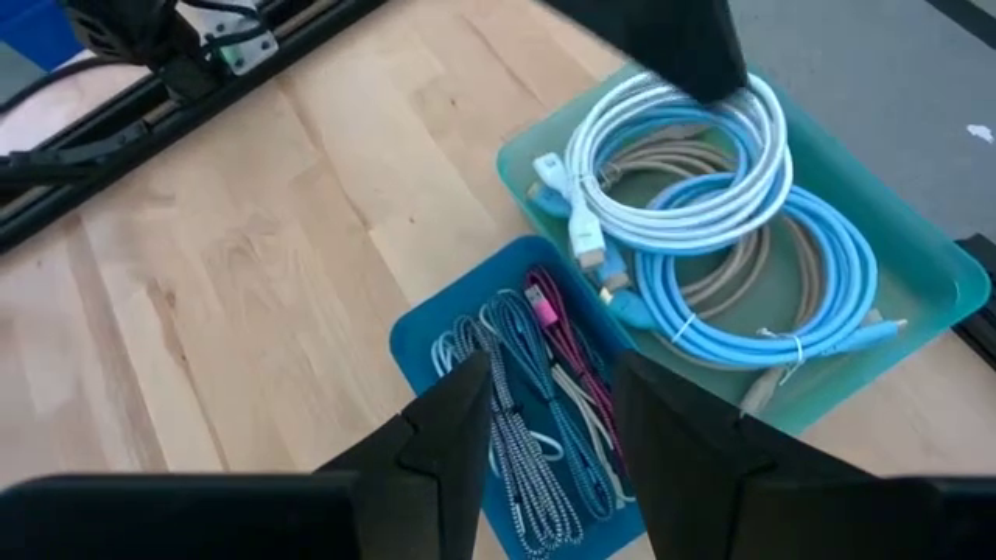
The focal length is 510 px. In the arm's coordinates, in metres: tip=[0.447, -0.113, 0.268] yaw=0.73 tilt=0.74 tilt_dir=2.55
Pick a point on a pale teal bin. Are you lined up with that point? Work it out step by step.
Pale teal bin: pixel (936, 282)
Spot straight below the gripper: (597, 438)
Error right in the image ≈ 0.208 m
Error up in the image ≈ 0.087 m
Image right, in the arm's axes = (cos(yaw), sin(yaw)) = (cos(0.73), sin(0.73)) = (0.745, 0.667)
Image up, in the arm's axes = (-sin(yaw), cos(yaw)) = (-0.667, 0.745)
Move = error right · image right + error up · image up = 0.208 · (0.745, 0.667) + 0.087 · (-0.667, 0.745) = (0.097, 0.204) m
Goal = tip + move = (0.447, -0.113) + (0.097, 0.204) = (0.544, 0.091) m
Distance to move = √(0.097² + 0.204²) = 0.226 m
Lined up (within 0.02 m)? 0.226 ≥ 0.02, so no
